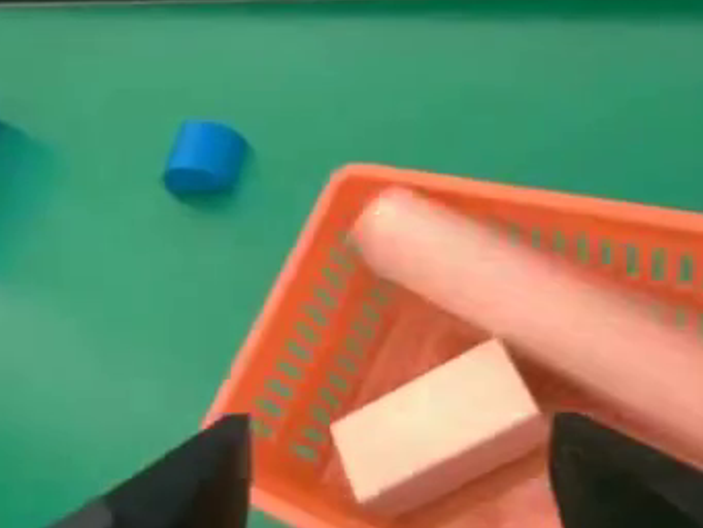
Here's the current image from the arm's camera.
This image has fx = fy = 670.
**Which direction, right or left in the image, do you nudge the cream brick at x=438, y=423 to move it nearer the long cream bar?**
right

**Starting at the cream brick at x=438, y=423 in the picture, which horizontal direction leads away from the long cream bar, right or left?**
left

